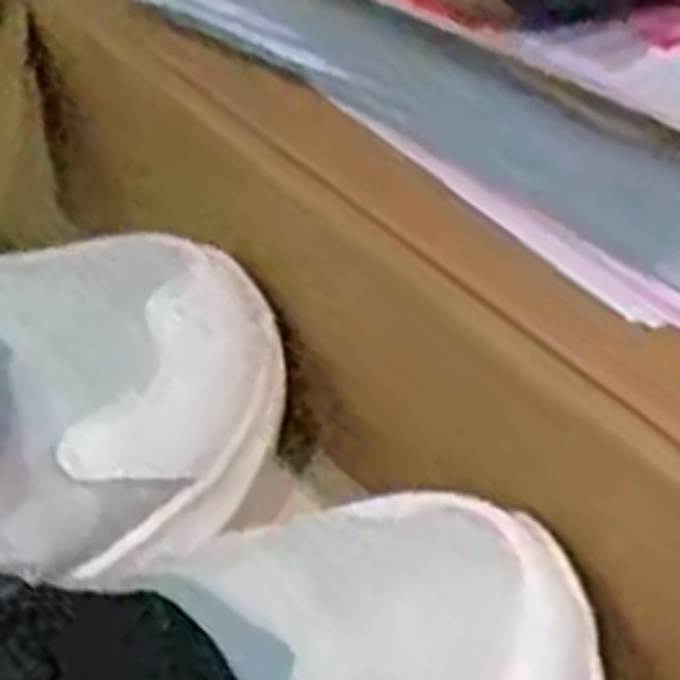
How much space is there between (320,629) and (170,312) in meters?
0.090

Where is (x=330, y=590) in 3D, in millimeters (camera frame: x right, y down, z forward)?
(-2, 49, 353)

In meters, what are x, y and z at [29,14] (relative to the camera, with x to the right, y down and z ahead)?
(-0.084, -0.089, 0.468)

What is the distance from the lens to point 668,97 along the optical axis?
14.25 inches

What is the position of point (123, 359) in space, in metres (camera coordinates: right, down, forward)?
(-0.049, 0.005, 0.394)

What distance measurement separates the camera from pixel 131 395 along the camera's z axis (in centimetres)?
39.1

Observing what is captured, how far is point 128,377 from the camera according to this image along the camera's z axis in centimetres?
39.2

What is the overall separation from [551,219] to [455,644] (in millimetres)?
92

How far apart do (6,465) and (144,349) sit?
0.043 metres

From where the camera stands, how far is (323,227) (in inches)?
16.25

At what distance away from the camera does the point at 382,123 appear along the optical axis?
401 mm

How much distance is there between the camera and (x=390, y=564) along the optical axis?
353mm

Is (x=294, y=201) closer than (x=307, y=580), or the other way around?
(x=307, y=580)

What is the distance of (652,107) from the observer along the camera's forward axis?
14.25 inches

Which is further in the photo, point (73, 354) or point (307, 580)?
point (73, 354)

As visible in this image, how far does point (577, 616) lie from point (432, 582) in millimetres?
30

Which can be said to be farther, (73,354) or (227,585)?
(73,354)

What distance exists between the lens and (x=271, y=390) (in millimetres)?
414

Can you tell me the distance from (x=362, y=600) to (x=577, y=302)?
0.076 m

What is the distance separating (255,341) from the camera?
41.3 centimetres

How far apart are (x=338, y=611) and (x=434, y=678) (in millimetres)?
23
